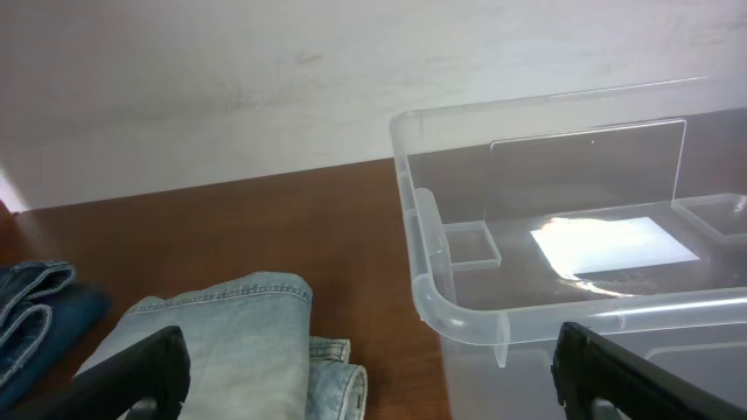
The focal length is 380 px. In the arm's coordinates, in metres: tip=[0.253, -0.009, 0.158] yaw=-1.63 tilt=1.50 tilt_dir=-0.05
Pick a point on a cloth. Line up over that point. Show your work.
Cloth: pixel (260, 368)
Where the gripper would land: below the image
Offset right in the image ≈ -0.090 m
Offset up in the image ≈ 0.098 m
Image right, in the arm's axes = (cos(yaw), sin(yaw)) = (cos(-1.63), sin(-1.63)) = (-0.059, -0.998)
Image up, in the arm's axes = (-sin(yaw), cos(yaw)) = (0.998, -0.059)
Move = offset right × image right + offset up × image up = -0.090 × (-0.059, -0.998) + 0.098 × (0.998, -0.059) = (0.103, 0.084) m
Target = tip + move = (0.253, -0.009) + (0.103, 0.084) = (0.356, 0.075) m
Distance to move = √(0.103² + 0.084²) = 0.133 m
Lined up before the move (within 0.02 m)? 0.133 ≥ 0.02, so no
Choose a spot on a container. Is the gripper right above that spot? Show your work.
Container: pixel (574, 190)
Where the gripper would land: below the image
Offset right in the image ≈ 0.194 m
Offset up in the image ≈ 0.288 m
Image right, in the arm's axes = (cos(yaw), sin(yaw)) = (cos(-1.63), sin(-1.63)) = (-0.059, -0.998)
Image up, in the arm's axes = (-sin(yaw), cos(yaw)) = (0.998, -0.059)
Move = offset right × image right + offset up × image up = 0.194 × (-0.059, -0.998) + 0.288 × (0.998, -0.059) = (0.276, -0.211) m
Target = tip + move = (0.253, -0.009) + (0.276, -0.211) = (0.529, -0.220) m
Distance to move = √(0.276² + (-0.211)²) = 0.347 m
Lined up (within 0.02 m)? 0.347 ≥ 0.02, so no
